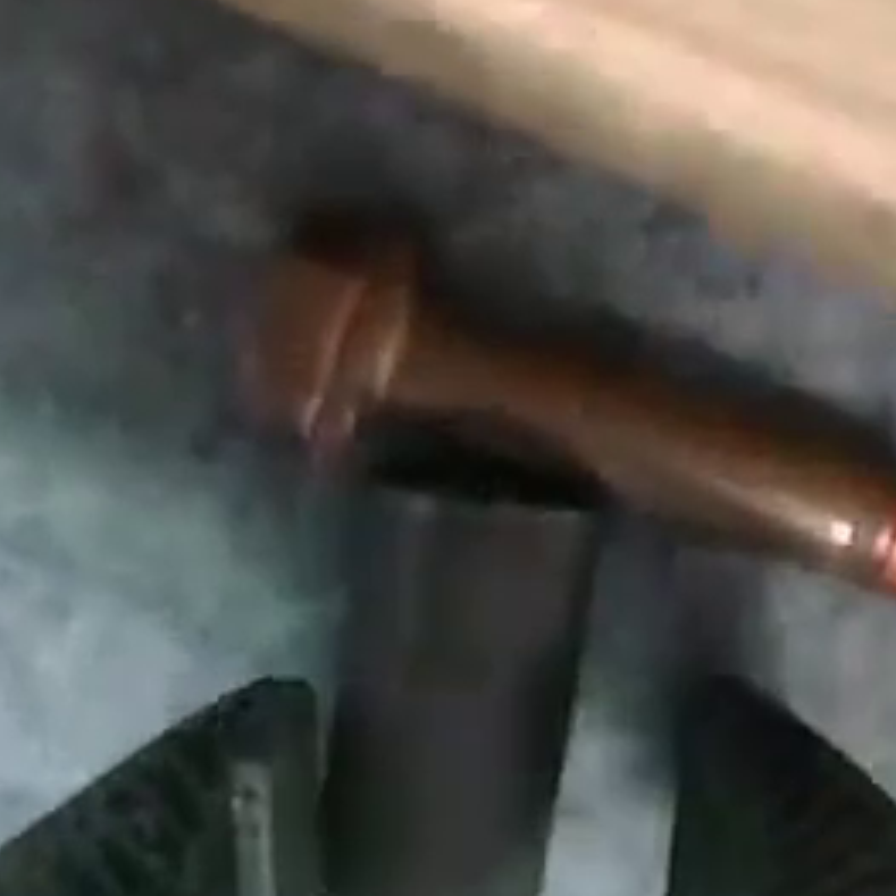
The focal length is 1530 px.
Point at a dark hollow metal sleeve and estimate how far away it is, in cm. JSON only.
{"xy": [471, 557], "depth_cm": 11.0}
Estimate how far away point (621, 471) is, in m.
0.114
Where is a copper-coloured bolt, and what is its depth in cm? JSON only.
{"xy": [349, 345], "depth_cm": 11.3}
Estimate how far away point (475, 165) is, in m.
0.123
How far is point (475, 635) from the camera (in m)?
0.110
